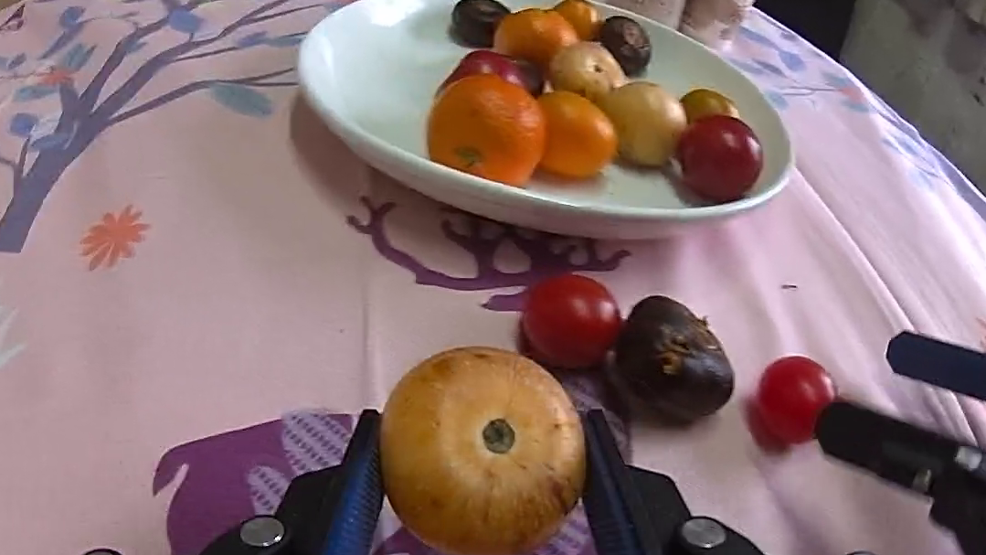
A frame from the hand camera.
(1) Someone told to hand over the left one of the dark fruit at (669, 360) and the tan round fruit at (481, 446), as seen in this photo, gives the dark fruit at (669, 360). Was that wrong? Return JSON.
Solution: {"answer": "yes"}
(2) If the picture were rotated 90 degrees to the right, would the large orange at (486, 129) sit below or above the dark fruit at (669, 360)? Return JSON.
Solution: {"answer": "above"}
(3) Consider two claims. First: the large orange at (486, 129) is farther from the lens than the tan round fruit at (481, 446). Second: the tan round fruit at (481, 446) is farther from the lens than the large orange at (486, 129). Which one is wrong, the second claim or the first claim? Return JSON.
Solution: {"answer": "the second claim"}
